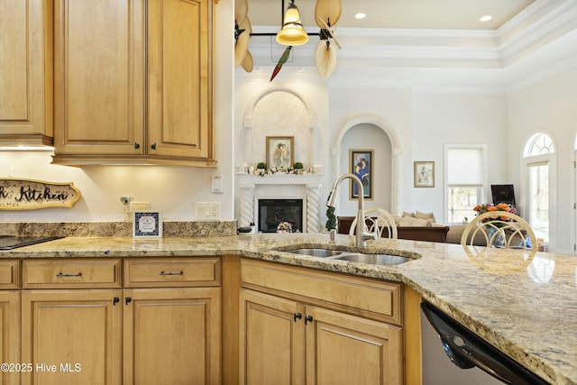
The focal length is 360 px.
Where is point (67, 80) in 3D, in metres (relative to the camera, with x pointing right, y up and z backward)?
(-1.32, 0.66, -2.16)

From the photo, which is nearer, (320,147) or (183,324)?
(183,324)

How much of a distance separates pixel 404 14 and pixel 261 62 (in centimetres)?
250

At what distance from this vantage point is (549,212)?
6461 millimetres

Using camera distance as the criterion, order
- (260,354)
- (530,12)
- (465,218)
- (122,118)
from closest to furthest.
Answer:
(260,354)
(122,118)
(530,12)
(465,218)

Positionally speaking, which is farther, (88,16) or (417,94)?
(417,94)

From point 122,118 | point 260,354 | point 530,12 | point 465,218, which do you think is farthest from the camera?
point 465,218

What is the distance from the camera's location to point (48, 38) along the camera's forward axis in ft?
6.97

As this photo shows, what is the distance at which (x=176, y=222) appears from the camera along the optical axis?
2484mm

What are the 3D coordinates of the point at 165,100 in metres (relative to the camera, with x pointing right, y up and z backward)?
(-0.75, 0.56, -2.22)

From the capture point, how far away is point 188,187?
2525 millimetres

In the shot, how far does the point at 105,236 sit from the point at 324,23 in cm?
274

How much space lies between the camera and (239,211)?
263 inches

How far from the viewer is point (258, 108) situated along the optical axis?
677 cm

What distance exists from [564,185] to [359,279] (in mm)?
6405

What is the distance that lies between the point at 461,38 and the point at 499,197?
10.6 feet

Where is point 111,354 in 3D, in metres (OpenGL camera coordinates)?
(-0.92, -0.84, -1.88)

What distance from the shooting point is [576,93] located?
5863 mm

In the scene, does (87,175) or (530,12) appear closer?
(87,175)

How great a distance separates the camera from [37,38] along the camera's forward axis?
2.09 m

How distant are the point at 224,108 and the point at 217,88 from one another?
0.15 m

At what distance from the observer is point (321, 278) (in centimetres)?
156

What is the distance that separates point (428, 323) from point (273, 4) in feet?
17.3
